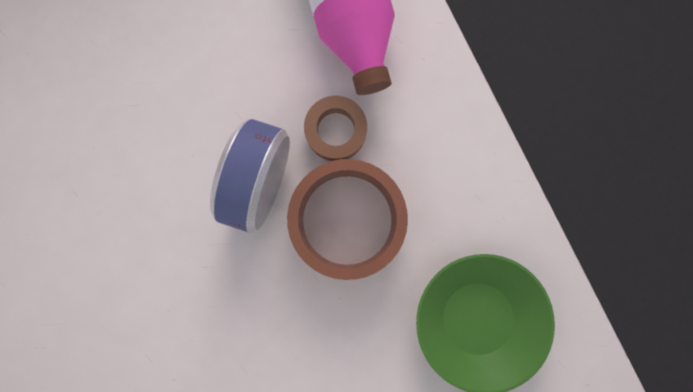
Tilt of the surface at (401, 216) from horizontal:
1°
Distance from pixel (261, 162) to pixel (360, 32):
13.0 cm
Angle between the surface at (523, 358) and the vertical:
48°
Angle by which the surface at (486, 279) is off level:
40°
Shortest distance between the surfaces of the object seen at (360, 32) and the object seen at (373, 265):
5.6 cm
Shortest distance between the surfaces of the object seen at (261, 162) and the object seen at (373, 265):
1.8 cm
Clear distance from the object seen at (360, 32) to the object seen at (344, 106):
0.7 cm
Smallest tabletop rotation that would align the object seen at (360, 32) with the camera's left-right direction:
75°
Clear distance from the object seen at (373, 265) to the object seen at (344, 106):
0.5 cm
